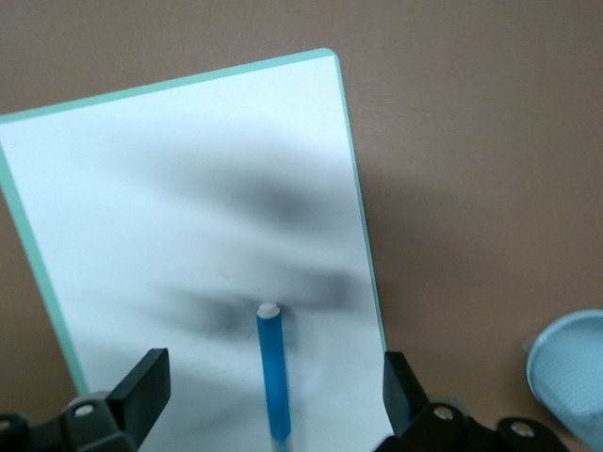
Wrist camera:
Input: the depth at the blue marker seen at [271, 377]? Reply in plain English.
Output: The camera is 244 millimeters from the blue marker seen at [271, 377].
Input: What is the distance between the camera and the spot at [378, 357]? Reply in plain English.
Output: Roughly 257 millimeters.
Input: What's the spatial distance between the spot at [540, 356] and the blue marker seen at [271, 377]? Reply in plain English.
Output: I get 184 millimeters.
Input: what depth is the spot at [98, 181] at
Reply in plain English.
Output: I'd say 230 millimeters.
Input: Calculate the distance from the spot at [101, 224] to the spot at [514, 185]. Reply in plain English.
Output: About 270 millimeters, straight-line.
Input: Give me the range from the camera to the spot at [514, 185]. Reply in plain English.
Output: The spot at [514, 185] sits about 236 millimeters away.
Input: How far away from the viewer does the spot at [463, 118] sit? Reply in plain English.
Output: Roughly 227 millimeters.
